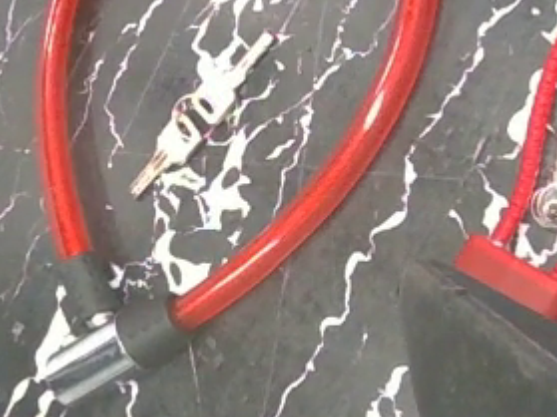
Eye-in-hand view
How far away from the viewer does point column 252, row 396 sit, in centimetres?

31.6 centimetres

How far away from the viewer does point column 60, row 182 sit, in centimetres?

34.9 centimetres

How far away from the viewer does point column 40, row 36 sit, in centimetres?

38.1 centimetres

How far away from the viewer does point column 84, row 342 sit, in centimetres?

32.5 centimetres

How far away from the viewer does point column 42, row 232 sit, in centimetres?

36.8 centimetres

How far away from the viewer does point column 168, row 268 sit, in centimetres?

33.8 centimetres

